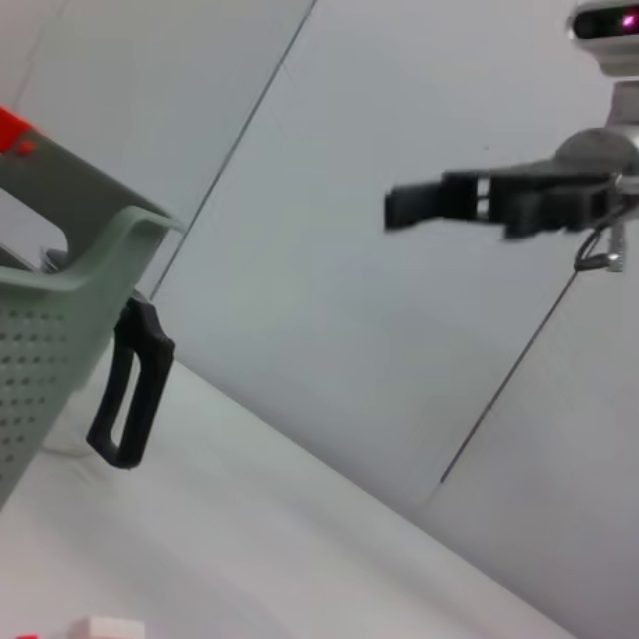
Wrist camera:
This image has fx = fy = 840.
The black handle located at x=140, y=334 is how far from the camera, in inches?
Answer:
Around 21.6 inches.
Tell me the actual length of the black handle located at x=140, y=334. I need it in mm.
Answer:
I'd guess 109 millimetres.
